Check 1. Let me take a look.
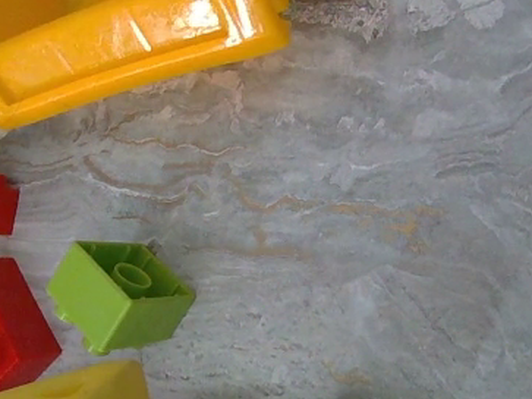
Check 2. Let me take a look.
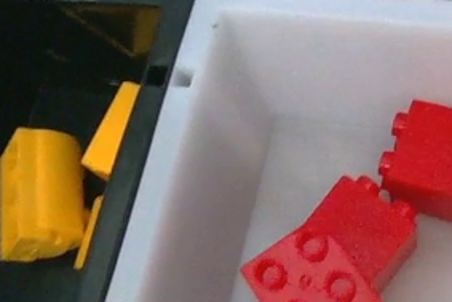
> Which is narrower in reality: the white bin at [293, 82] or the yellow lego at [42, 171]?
yellow lego
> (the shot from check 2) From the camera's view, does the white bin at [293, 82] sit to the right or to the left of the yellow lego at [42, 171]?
right
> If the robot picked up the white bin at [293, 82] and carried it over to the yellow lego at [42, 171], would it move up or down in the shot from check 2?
down
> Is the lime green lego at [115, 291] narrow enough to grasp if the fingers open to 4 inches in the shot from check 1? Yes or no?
Yes
